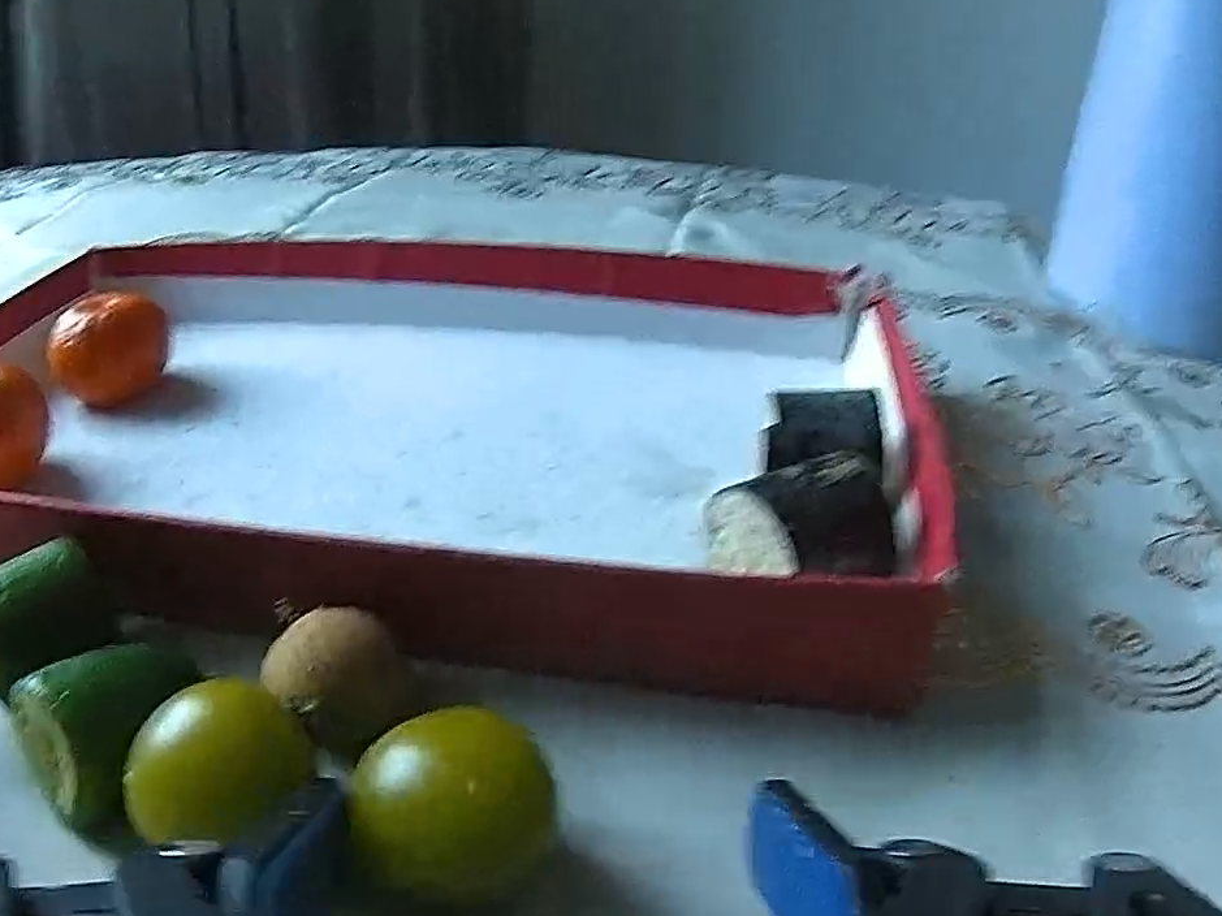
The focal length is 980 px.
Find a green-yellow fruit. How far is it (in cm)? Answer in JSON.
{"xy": [454, 807], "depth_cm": 14.7}
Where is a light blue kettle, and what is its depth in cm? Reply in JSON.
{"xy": [1192, 238], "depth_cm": 37.7}
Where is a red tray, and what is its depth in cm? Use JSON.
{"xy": [845, 643], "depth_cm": 18.9}
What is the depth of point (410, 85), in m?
1.204
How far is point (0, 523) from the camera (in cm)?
20.9
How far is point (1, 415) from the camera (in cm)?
25.0
